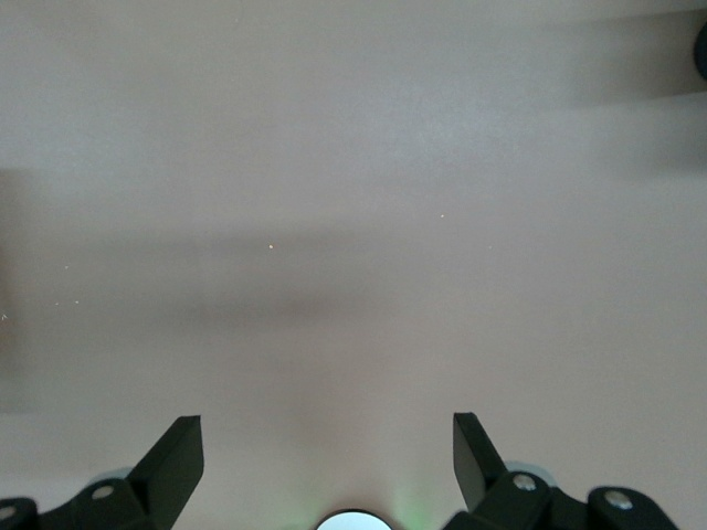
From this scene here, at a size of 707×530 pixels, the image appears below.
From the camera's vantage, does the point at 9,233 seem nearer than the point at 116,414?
Yes

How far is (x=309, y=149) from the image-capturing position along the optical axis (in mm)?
578

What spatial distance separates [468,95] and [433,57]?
0.216 feet

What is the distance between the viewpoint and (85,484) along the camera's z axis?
71.8cm

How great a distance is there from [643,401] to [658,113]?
0.413 metres

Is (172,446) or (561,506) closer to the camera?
(561,506)

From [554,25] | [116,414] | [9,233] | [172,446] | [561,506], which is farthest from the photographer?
[116,414]

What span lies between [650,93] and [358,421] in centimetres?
60.7

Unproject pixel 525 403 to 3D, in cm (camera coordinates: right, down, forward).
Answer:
(25.7, 20.8, 64.6)

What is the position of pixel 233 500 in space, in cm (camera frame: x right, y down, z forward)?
(-20.6, 39.3, 71.1)

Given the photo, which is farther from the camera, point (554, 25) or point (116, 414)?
point (116, 414)

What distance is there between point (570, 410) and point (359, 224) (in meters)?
0.426

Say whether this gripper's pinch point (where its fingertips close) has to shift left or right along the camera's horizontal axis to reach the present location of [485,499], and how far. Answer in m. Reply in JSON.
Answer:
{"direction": "right", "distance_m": 0.042}

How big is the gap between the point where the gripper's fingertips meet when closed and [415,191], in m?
0.460

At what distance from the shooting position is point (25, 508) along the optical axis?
0.097 m

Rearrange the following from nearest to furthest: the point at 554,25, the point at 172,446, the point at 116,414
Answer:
1. the point at 172,446
2. the point at 554,25
3. the point at 116,414

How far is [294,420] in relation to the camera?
671mm

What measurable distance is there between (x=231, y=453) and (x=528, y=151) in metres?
0.640

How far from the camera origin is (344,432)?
67.1 centimetres

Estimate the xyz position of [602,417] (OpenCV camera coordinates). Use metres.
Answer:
(0.375, 0.231, 0.645)

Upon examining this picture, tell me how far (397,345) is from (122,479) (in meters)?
0.541

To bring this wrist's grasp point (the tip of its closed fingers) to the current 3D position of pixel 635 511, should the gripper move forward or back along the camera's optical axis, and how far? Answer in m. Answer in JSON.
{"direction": "back", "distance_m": 0.072}

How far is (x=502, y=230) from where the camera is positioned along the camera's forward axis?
59.0 cm

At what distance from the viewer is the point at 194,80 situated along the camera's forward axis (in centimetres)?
56.5

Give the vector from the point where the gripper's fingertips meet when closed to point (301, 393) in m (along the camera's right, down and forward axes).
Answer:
(-0.075, 0.136, 0.496)

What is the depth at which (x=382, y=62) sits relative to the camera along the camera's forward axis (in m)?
0.549

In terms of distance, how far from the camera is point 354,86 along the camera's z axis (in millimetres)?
558
